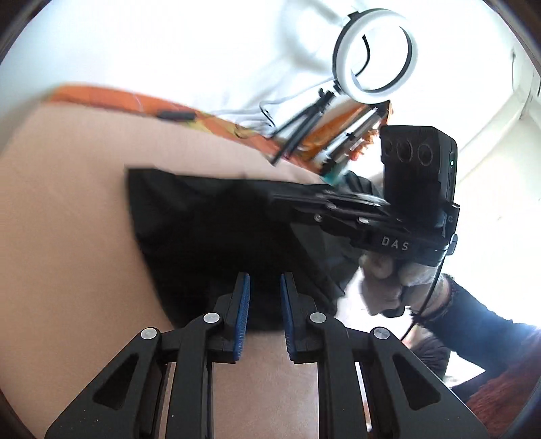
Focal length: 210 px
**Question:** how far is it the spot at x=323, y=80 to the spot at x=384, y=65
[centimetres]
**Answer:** About 20.1 centimetres

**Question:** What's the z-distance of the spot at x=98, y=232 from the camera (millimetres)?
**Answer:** About 152 millimetres

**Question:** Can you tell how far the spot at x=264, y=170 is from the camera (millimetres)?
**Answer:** About 396 millimetres

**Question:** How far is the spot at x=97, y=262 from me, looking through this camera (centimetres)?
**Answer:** About 13.8 centimetres

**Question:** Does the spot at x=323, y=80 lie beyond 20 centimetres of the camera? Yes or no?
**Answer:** Yes

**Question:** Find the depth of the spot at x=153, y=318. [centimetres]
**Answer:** About 14.9 centimetres

